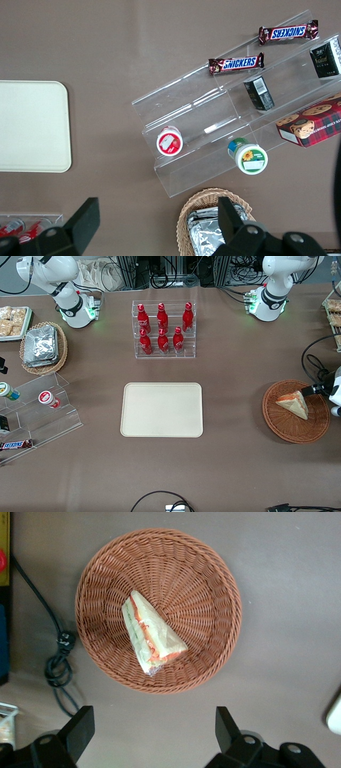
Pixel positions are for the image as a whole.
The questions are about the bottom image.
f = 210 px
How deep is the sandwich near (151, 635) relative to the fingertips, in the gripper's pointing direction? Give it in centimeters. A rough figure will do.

17 centimeters

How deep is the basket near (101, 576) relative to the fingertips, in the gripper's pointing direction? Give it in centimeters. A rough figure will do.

23 centimeters

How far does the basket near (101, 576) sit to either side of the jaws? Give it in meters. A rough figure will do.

left: 0.11 meters

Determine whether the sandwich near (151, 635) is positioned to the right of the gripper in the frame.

no

